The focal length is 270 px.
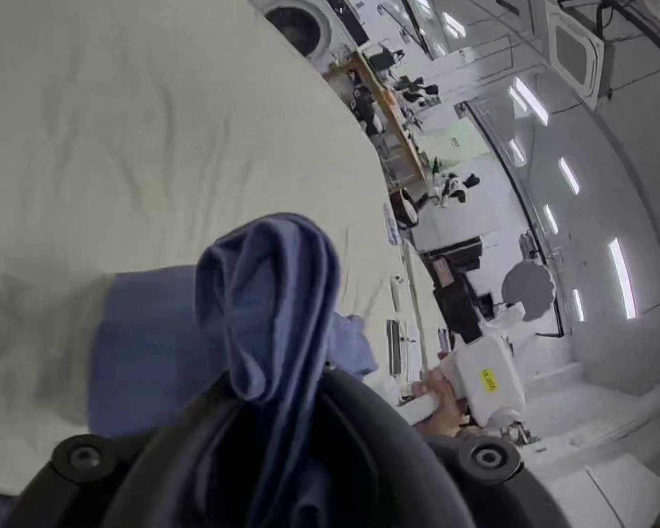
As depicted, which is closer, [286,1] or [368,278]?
[368,278]

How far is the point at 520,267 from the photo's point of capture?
3.545 m

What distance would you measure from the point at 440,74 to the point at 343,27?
603.8cm

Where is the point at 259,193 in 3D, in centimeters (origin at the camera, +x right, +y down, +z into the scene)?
(-10.7, -10.8, 39.9)

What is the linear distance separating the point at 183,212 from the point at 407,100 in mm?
4766

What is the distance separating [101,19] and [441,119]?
784.4 centimetres

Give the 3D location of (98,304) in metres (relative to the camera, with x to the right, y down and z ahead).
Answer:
(-0.184, 0.040, 0.166)

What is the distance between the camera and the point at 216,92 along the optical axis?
1.144ft

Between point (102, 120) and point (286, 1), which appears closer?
point (102, 120)

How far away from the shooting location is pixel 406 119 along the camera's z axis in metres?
2.230

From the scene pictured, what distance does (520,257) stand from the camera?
5.494 meters

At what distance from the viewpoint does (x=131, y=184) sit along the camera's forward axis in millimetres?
208

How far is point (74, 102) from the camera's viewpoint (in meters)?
0.146

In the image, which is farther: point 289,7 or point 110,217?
point 289,7

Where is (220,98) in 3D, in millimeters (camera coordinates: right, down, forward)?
(-169, -262, 354)

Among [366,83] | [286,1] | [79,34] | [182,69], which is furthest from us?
[366,83]

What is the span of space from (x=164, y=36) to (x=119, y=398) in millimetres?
472

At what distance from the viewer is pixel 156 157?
23.9 centimetres

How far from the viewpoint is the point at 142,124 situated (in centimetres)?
22.4

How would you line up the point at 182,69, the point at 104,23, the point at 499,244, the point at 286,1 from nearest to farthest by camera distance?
the point at 104,23
the point at 182,69
the point at 286,1
the point at 499,244

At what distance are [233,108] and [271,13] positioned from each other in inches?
46.09

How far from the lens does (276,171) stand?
457 mm

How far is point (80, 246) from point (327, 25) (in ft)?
5.069
